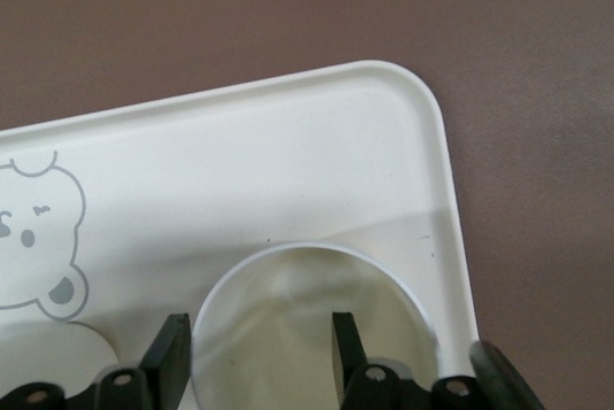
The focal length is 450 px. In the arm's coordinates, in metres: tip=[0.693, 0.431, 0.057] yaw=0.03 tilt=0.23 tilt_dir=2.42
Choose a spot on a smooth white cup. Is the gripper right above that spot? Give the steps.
Smooth white cup: at (261, 341)
Spot straight below the gripper: (278, 305)
Gap right in the picture ≈ -0.004 m
Gap up in the picture ≈ -0.011 m
Picture right, in the arm's axes = (cos(yaw), sin(yaw)) = (cos(0.03), sin(0.03)) = (1.000, 0.030)
Picture up, in the arm's axes = (-sin(yaw), cos(yaw)) = (-0.030, 1.000)
Move = gap right × picture right + gap up × picture up = -0.004 × (1.000, 0.030) + (-0.011) × (-0.030, 1.000) = (-0.004, -0.011) m
New position = tip + move = (0.693, 0.431) + (-0.004, -0.011) = (0.689, 0.420) m
Length of the move = √((-0.004)² + (-0.011)²) = 0.012 m
Lined up (within 0.02 m)? 0.012 < 0.02, so yes
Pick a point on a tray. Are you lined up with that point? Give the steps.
Tray: at (118, 210)
Spot straight below the gripper: (278, 305)
Gap right in the picture ≈ -0.087 m
Gap up in the picture ≈ 0.044 m
Picture right, in the arm's axes = (cos(yaw), sin(yaw)) = (cos(0.03), sin(0.03)) = (1.000, 0.030)
Picture up, in the arm's axes = (-sin(yaw), cos(yaw)) = (-0.030, 1.000)
Move = gap right × picture right + gap up × picture up = -0.087 × (1.000, 0.030) + 0.044 × (-0.030, 1.000) = (-0.088, 0.041) m
New position = tip + move = (0.693, 0.431) + (-0.088, 0.041) = (0.605, 0.472) m
Length of the move = √((-0.088)² + 0.041²) = 0.097 m
Lined up (within 0.02 m)? 0.097 ≥ 0.02, so no
